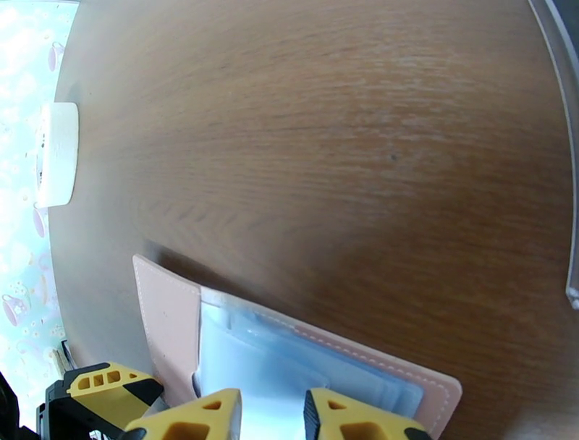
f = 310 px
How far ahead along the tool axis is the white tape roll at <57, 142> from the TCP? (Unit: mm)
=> 170 millimeters
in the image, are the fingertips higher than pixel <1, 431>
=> Yes
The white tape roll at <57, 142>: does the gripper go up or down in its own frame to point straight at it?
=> Up
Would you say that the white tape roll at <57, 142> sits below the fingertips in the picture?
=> No
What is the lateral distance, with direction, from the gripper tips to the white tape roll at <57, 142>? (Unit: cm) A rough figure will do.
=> Left: 21 centimeters
